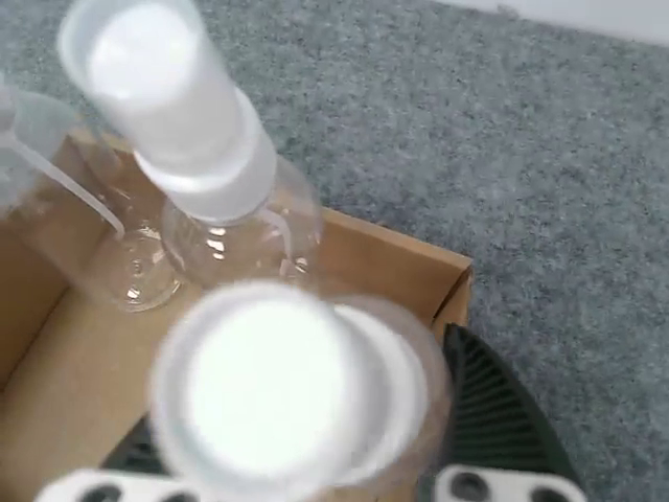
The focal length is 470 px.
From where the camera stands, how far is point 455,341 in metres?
0.118

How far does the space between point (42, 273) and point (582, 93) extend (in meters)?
0.272

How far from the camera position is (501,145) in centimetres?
23.7

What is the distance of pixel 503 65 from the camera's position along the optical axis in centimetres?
25.9

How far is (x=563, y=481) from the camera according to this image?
0.076 meters

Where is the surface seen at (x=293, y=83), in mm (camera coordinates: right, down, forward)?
(-27, -90, 251)

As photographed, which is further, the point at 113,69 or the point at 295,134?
the point at 295,134

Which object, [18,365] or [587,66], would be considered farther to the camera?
[587,66]

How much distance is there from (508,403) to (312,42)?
23.0 cm

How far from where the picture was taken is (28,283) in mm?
185

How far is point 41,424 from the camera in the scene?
0.581 feet

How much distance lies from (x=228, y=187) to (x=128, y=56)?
0.101ft

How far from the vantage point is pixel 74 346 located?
18.9 cm

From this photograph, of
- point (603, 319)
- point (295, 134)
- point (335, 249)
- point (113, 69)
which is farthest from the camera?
point (295, 134)

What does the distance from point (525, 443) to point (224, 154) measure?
0.074 meters

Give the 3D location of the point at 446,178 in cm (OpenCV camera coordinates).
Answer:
(4.9, -3.6, 22.8)

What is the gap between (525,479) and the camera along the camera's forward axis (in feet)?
0.249

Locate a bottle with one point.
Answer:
(277, 382)
